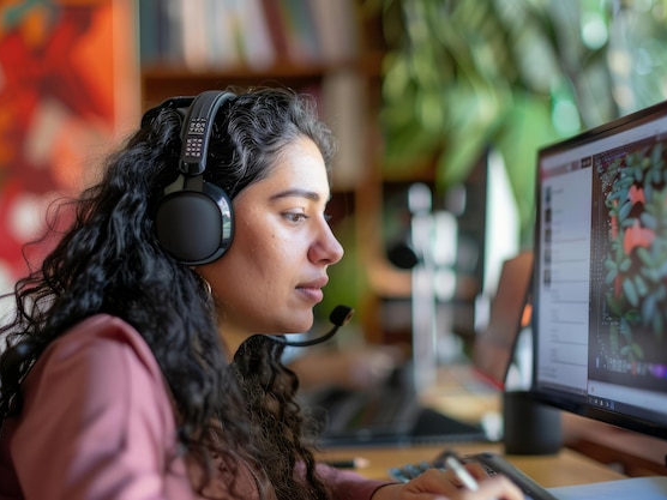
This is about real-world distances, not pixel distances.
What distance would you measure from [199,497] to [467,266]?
144cm

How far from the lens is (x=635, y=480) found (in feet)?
3.18

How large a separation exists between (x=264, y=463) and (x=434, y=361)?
5.42ft

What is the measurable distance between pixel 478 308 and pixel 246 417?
0.90m

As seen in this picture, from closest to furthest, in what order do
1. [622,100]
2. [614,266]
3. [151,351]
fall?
[151,351] → [614,266] → [622,100]

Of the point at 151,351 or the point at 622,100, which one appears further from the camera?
the point at 622,100

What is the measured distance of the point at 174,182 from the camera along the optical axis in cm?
85

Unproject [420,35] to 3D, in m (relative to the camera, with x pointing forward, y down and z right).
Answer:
(2.35, -0.62, 0.25)

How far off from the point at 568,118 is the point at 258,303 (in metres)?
1.66

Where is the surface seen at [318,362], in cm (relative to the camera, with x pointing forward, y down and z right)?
(227, 31, -4)

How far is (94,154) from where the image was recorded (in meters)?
1.01

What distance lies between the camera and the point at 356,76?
257 cm

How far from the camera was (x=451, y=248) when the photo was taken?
2258mm

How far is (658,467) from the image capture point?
3.40ft

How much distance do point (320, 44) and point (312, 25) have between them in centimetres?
6

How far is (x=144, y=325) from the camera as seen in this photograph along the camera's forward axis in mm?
732

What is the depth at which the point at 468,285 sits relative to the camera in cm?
195

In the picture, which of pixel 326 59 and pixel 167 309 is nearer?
pixel 167 309

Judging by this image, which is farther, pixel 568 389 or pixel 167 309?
pixel 568 389

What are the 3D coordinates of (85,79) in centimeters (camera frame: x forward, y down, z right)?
(254, -53, -77)

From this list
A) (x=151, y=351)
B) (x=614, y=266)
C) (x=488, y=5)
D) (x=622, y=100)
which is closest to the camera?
(x=151, y=351)

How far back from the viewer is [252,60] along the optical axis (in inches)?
100

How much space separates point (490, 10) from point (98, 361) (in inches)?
72.0
